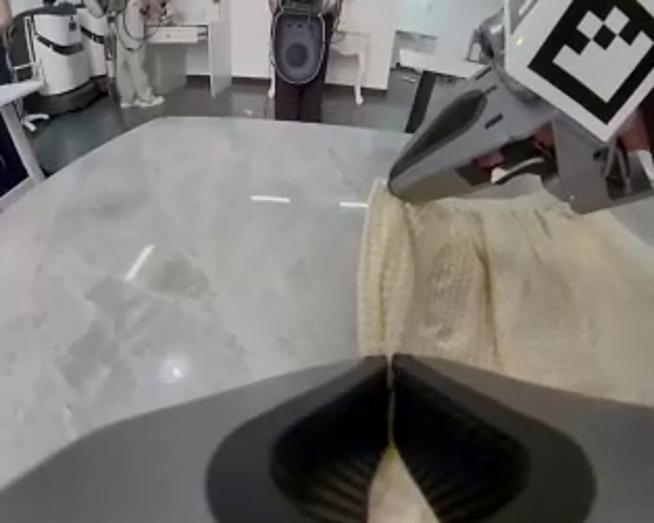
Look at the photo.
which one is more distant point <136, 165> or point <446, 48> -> Point <446, 48>
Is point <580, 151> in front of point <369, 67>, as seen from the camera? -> Yes
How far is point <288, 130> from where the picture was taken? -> 49.2 centimeters
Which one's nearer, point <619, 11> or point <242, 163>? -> Point <619, 11>
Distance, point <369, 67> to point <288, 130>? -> 326.6 centimeters
